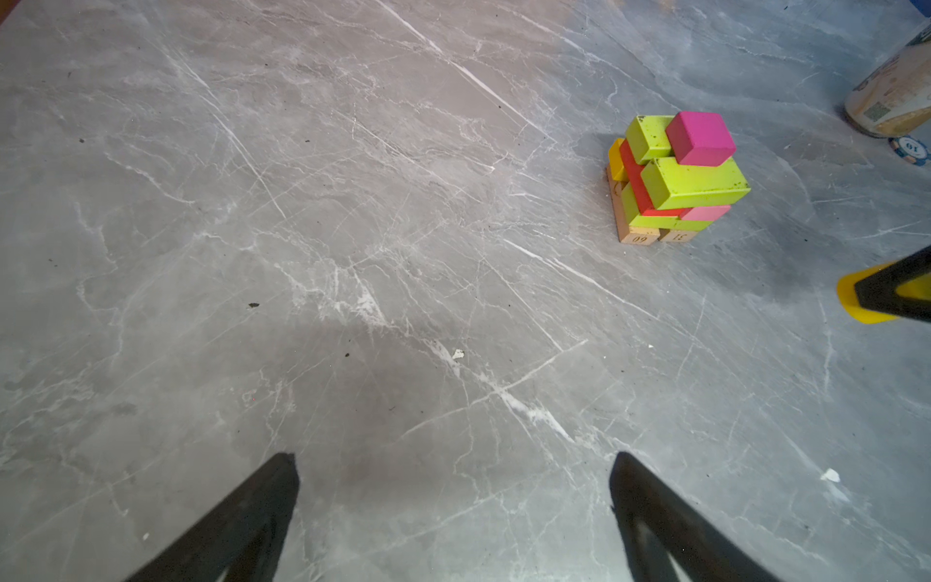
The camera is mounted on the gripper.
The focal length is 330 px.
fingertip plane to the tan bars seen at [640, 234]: 0.178 m
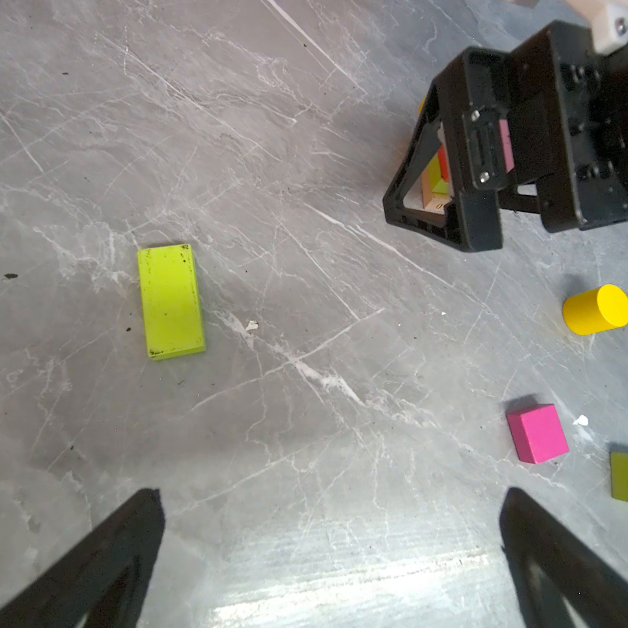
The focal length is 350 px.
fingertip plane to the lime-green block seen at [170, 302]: 0.123 m
